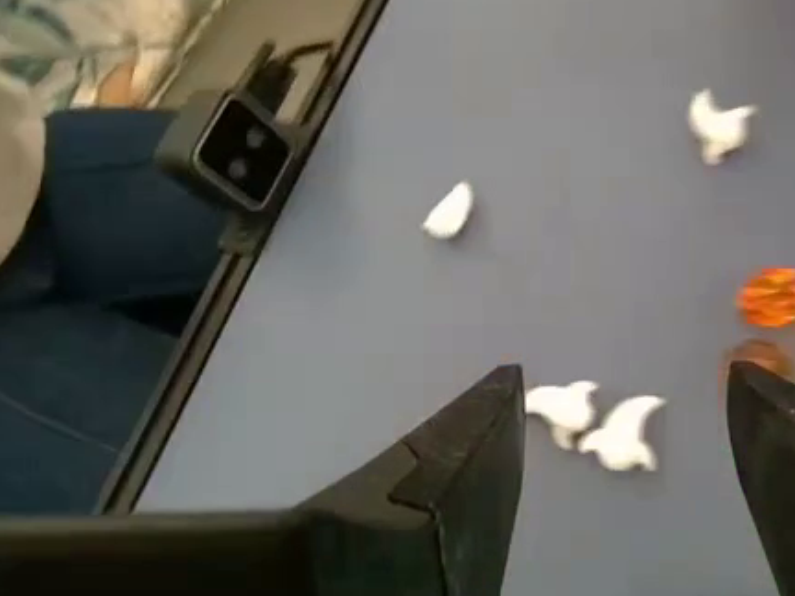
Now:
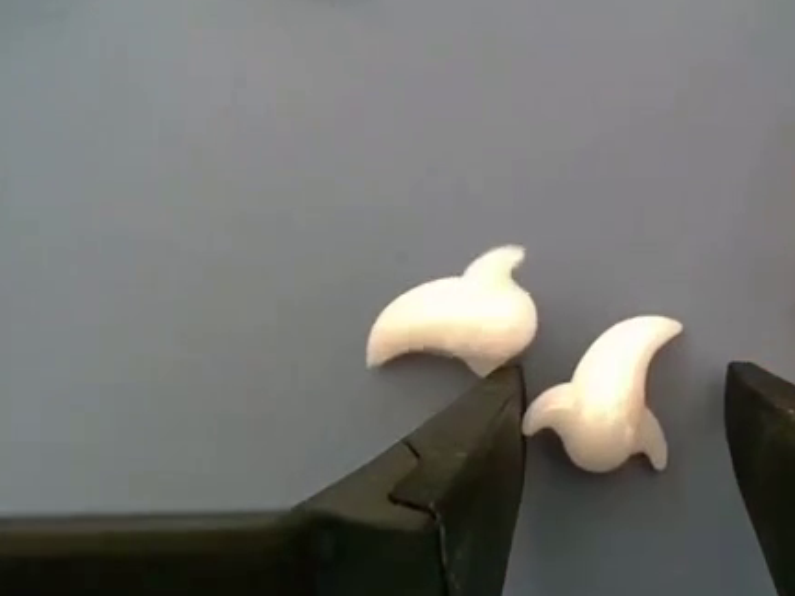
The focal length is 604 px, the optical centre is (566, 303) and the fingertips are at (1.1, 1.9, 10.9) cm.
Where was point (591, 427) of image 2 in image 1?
[614, 448]
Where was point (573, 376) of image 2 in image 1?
[606, 425]
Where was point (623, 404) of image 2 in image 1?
[632, 441]
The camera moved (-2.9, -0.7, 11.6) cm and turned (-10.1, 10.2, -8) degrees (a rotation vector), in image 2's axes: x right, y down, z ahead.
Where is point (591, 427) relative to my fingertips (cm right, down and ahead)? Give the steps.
Match in image 1: (614, 448)
Lens distortion: small
Without the rotation = (614, 448) rotated by (10.1, -10.2, 8) degrees = (494, 337)
Disparity in x = 494 − 591 = -97 px
Pixels from centre = 494 − 566 = -72 px
Depth = (focal length × move right − pixels from centre × move ahead) ÷ disparity = (604 × (-2.9) − (-72) × 11.6) ÷ (-97) = (-1751.6 − (-835.2)) ÷ (-97) = -916.4 ÷ (-97) = 9.4 cm
Right of the camera = (x − centre x) × depth ÷ focal length = (591 − 566) × 9.4 ÷ 604 = 0.4 cm
Down from the camera = (y − centre y) × depth ÷ focal length = (427 − 303) × 9.4 ÷ 604 = 1.9 cm
From the fingertips = (right, down, depth) − fingertips = (0.4, 1.9, 9.4) − (1.1, 1.9, 10.9) = (-0.7, 0.0, -1.5) cm
Between the fingers? yes
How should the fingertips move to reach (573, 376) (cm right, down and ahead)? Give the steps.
Match in image 1: (606, 425)
Lens distortion: small
Without the rotation = (606, 425) rotated by (10.1, -10.2, 8) degrees = (489, 314)
Disparity in x = 489 − 573 = -84 px
Pixels from centre = 489 − 566 = -77 px
Depth = (focal length × move right − pixels from centre × move ahead) ÷ disparity = (604 × (-2.9) − (-77) × 11.6) ÷ (-84) = (-1751.6 − (-893.2)) ÷ (-84) = -858.4 ÷ (-84) = 10.2 cm
Right of the camera = (x − centre x) × depth ÷ focal length = (573 − 566) × 10.2 ÷ 604 = 0.1 cm
Down from the camera = (y − centre y) × depth ÷ focal length = (376 − 303) × 10.2 ÷ 604 = 1.2 cm
From the fingertips = (right, down, depth) − fingertips = (0.1, 1.2, 10.2) − (1.1, 1.9, 10.9) = (-1.0, -0.7, -0.7) cm
Between the fingers? yes
